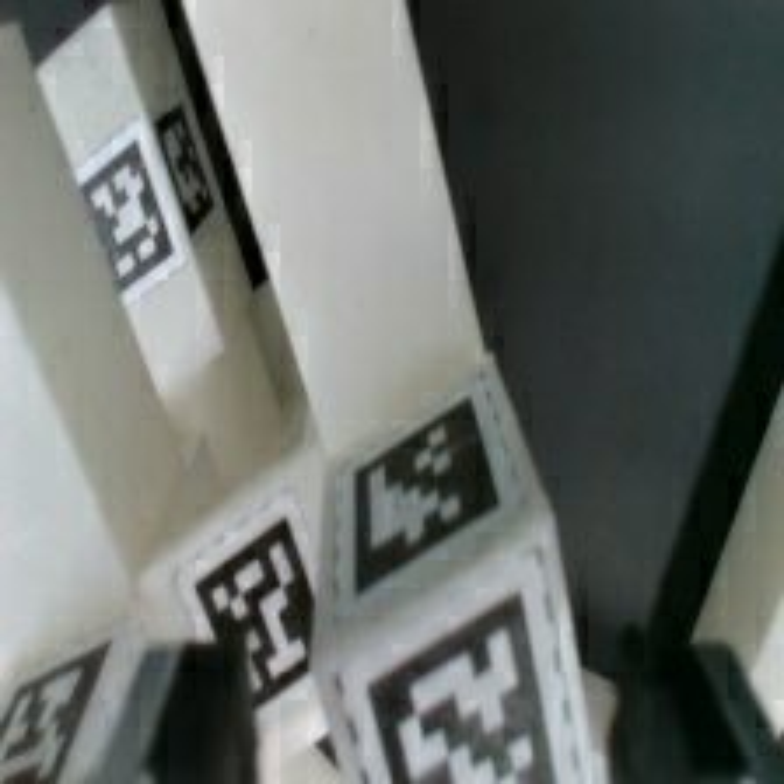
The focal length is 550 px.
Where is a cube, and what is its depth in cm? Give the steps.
Position in the image: (446, 642)
Edges: (321, 606), (563, 568)
Span in the image = sqrt((563 - 321)^2 + (606 - 568)^2) = 245 px
Real span: about 3.2 cm
Distance = focal length * real span / span in the image = 550 * 3.2 / 245 = 7.2 cm
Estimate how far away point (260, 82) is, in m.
0.086
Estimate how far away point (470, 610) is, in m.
0.070
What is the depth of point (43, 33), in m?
0.174
